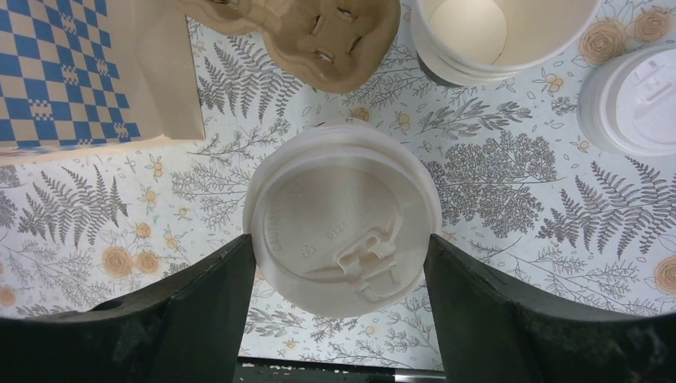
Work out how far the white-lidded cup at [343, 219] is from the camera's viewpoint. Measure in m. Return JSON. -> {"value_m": 0.140}
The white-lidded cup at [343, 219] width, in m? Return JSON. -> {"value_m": 0.079}
